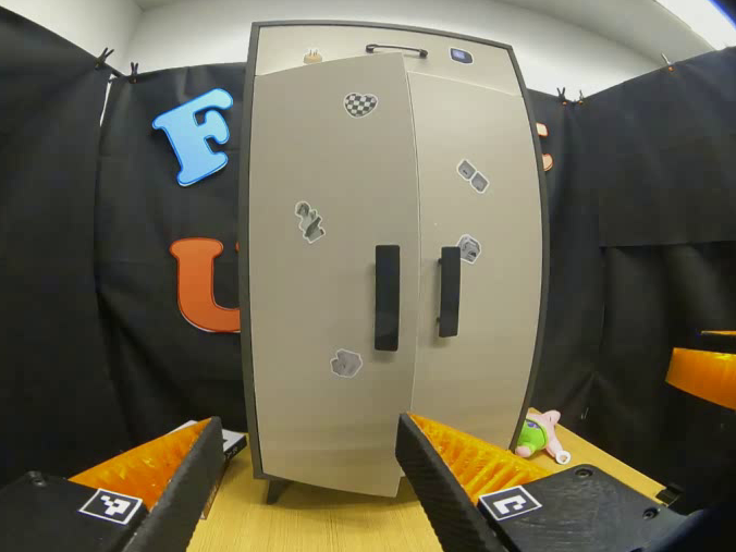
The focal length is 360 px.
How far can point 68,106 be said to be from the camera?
0.624m

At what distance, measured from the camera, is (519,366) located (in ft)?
1.872

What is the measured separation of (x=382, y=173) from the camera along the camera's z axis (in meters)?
0.431

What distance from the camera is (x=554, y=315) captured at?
115.0cm

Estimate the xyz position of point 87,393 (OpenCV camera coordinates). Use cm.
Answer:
(-85.0, 42.6, 76.1)

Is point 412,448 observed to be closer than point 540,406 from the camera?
Yes

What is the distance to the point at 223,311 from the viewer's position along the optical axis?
0.997 meters

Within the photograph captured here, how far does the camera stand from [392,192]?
1.415ft

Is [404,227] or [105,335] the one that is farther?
[105,335]

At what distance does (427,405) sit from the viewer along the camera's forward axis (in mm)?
524

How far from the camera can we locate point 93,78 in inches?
27.08

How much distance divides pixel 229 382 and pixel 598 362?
55.04 inches

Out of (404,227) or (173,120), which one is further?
(173,120)

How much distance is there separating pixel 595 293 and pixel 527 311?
2.808 ft

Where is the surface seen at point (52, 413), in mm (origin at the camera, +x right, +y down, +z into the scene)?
(-870, 457, 605)

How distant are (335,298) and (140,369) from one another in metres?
0.901

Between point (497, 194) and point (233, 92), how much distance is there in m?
0.954
